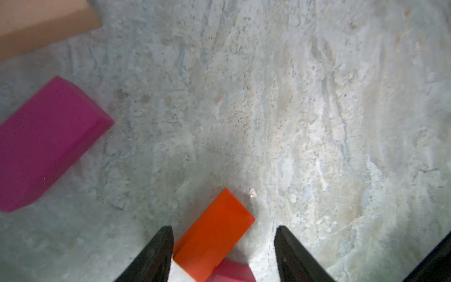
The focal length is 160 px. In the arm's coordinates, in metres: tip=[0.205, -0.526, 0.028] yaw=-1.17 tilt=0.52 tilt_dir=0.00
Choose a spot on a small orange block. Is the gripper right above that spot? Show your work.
Small orange block: at (214, 234)
Going straight down, the gripper lands at: (222, 233)
Offset right in the picture ≈ -0.005 m
Offset up in the picture ≈ 0.000 m
Picture right, in the arm's axes = (cos(yaw), sin(yaw)) = (cos(-1.17), sin(-1.17)) = (0.390, -0.921)
Picture up, in the arm's axes = (-sin(yaw), cos(yaw)) = (0.921, 0.390)
Move = offset right × picture right + offset up × picture up = -0.005 × (0.390, -0.921) + 0.000 × (0.921, 0.390) = (-0.002, 0.005) m
New position = tip + move = (0.205, -0.526) + (-0.002, 0.005) = (0.203, -0.521) m
Distance to move = √((-0.002)² + 0.005²) = 0.005 m
Lined up (within 0.02 m)? 0.005 < 0.02, so yes
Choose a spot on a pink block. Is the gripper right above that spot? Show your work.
Pink block: at (231, 271)
Going straight down, the gripper lands at: (222, 233)
Offset right in the picture ≈ 0.007 m
Offset up in the picture ≈ -0.027 m
Picture right, in the arm's axes = (cos(yaw), sin(yaw)) = (cos(-1.17), sin(-1.17)) = (0.390, -0.921)
Picture up, in the arm's axes = (-sin(yaw), cos(yaw)) = (0.921, 0.390)
Move = offset right × picture right + offset up × picture up = 0.007 × (0.390, -0.921) + (-0.027) × (0.921, 0.390) = (-0.022, -0.017) m
New position = tip + move = (0.205, -0.526) + (-0.022, -0.017) = (0.183, -0.543) m
Distance to move = √((-0.022)² + (-0.017)²) = 0.028 m
Lined up (within 0.02 m)? 0.028 ≥ 0.02, so no
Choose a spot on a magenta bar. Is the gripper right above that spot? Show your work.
Magenta bar: at (46, 143)
Going straight down, the gripper lands at: (222, 233)
Offset right in the picture ≈ -0.087 m
Offset up in the picture ≈ 0.051 m
Picture right, in the arm's axes = (cos(yaw), sin(yaw)) = (cos(-1.17), sin(-1.17)) = (0.390, -0.921)
Picture up, in the arm's axes = (-sin(yaw), cos(yaw)) = (0.921, 0.390)
Move = offset right × picture right + offset up × picture up = -0.087 × (0.390, -0.921) + 0.051 × (0.921, 0.390) = (0.013, 0.100) m
New position = tip + move = (0.205, -0.526) + (0.013, 0.100) = (0.218, -0.426) m
Distance to move = √(0.013² + 0.100²) = 0.101 m
Lined up (within 0.02 m)? 0.101 ≥ 0.02, so no
